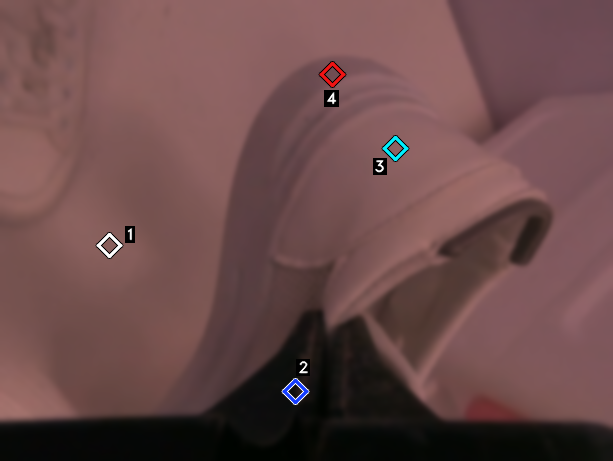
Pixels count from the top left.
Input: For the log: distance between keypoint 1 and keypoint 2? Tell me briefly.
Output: I get 39.4 cm.
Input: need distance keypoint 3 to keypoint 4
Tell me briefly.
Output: Roughly 4.1 cm in a straight line.
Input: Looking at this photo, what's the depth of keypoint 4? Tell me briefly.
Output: I'd say 17.9 cm.
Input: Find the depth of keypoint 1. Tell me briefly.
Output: Close to 44.7 cm.
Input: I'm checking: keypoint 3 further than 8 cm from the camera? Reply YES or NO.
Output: YES
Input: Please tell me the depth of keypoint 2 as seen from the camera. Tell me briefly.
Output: The camera is 8.8 cm from keypoint 2.
